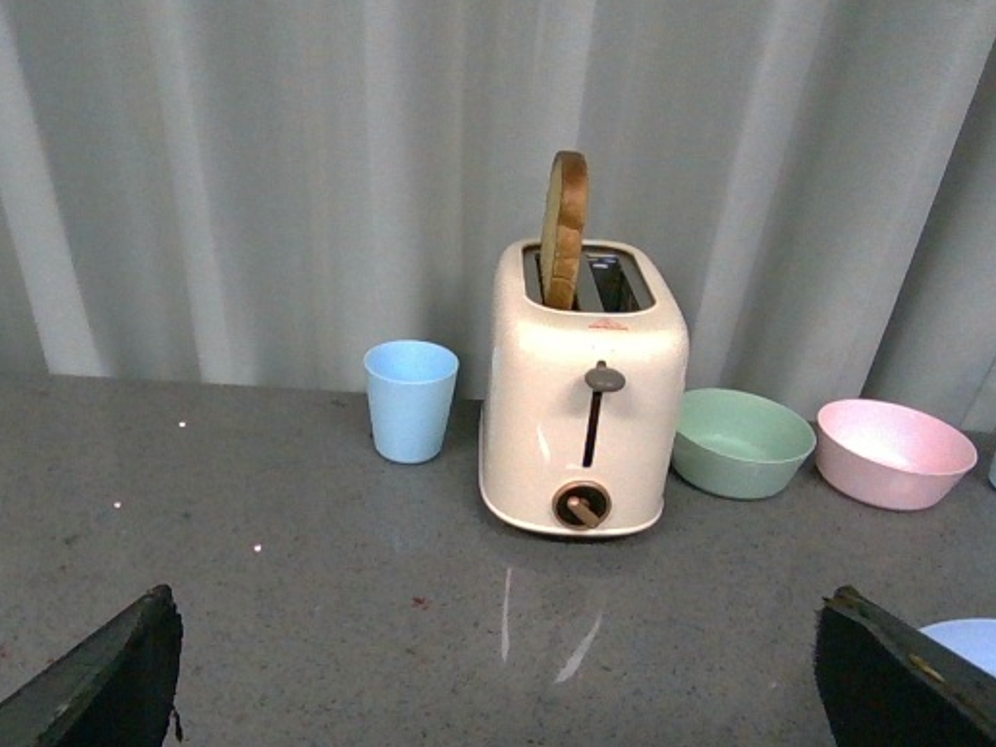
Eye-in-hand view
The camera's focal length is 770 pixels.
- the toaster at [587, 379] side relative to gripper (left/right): right
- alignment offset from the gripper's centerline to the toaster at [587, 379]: 4 inches to the right, 5 inches down
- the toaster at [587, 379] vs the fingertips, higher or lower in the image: higher
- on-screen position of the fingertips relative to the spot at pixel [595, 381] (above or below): below
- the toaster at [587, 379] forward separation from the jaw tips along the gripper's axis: 14 inches
